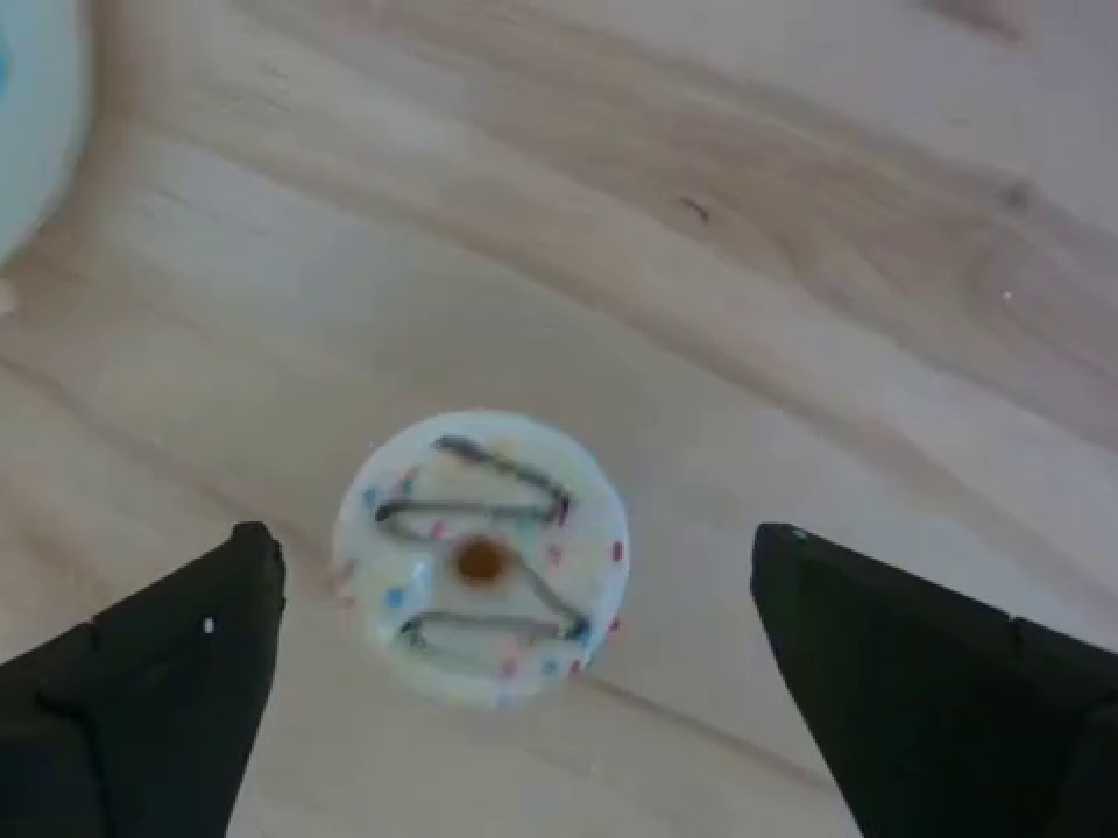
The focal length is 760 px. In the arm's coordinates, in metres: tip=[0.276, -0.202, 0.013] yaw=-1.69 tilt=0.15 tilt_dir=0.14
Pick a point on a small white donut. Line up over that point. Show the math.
Small white donut: pixel (483, 559)
Going straight down, the gripper lands at: (520, 539)
Error right in the picture: about -0.006 m
Error up in the picture: about -0.004 m
Picture right, in the arm's axes = (cos(yaw), sin(yaw)) = (cos(-1.69), sin(-1.69)) = (-0.119, -0.993)
Picture up, in the arm's axes = (-sin(yaw), cos(yaw)) = (0.993, -0.119)
Move = error right * picture right + error up * picture up = -0.006 * (-0.119, -0.993) + (-0.004) * (0.993, -0.119) = (-0.003, 0.006) m
Target = tip + move = (0.276, -0.202) + (-0.003, 0.006) = (0.273, -0.196) m
Length of the move = sqrt((-0.003)^2 + 0.006^2) = 0.007 m
Lined up already (within 0.02 m)? 0.007 < 0.02, so yes
